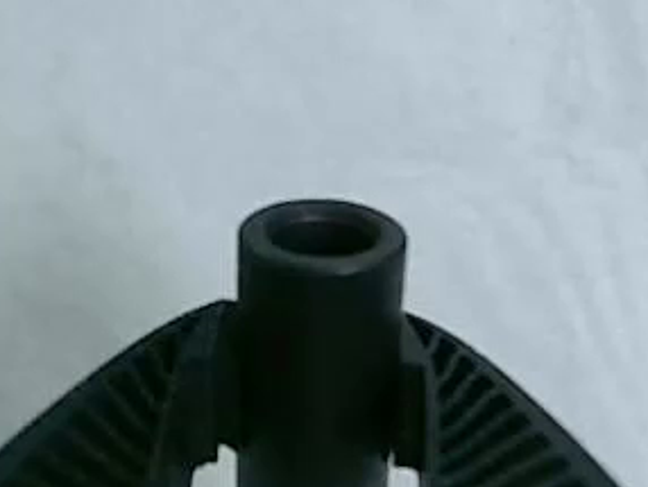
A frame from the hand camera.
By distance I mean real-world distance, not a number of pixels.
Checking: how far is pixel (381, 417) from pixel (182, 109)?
About 3.9 inches.

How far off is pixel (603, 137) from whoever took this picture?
About 8.1 inches.

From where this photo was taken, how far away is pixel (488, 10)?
About 8.4 inches.

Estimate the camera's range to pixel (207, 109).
About 8.2 inches.

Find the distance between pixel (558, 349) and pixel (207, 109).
About 3.3 inches.

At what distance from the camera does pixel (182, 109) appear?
About 8.2 inches.

